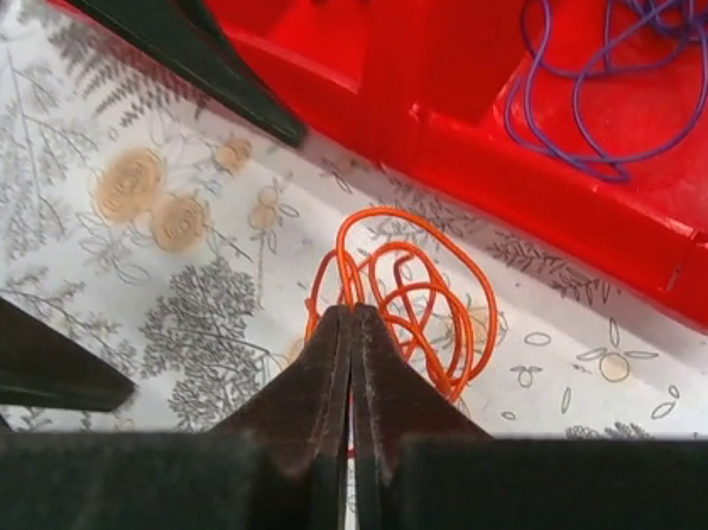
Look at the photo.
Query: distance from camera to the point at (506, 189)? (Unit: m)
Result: That's 0.207m.
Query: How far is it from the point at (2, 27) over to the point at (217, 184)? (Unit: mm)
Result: ~223mm
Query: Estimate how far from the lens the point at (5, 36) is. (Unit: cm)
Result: 40.3cm, roughly.
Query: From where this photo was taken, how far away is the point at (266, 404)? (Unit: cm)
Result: 9.0cm or so.
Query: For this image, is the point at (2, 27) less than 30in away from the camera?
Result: yes
